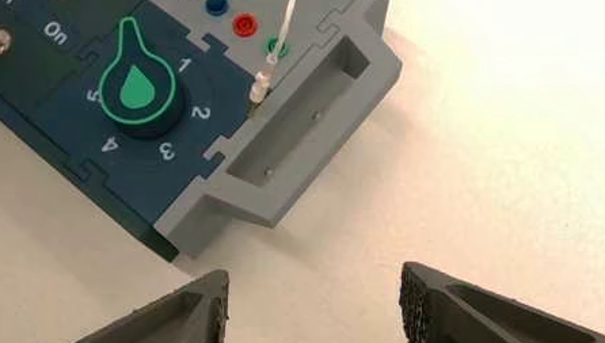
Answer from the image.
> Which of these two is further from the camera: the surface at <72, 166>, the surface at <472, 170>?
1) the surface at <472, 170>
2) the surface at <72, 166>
1
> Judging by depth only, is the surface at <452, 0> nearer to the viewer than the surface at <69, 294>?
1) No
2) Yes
1
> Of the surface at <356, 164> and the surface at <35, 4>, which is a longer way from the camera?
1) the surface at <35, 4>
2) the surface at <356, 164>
2
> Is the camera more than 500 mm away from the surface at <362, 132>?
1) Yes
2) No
2
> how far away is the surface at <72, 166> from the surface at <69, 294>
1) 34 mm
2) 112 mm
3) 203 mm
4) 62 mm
2
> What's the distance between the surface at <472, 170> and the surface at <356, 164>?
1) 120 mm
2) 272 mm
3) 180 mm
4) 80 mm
4
